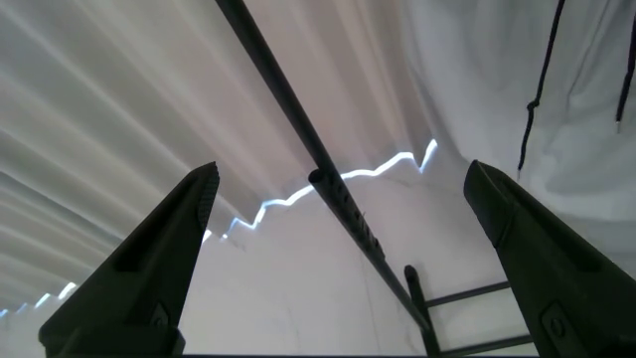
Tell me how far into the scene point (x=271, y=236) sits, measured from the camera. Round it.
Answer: 1.40m
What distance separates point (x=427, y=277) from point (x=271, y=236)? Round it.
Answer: 0.67m
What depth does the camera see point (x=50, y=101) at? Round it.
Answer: 0.97m
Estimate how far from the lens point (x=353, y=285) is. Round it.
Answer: 1.11m
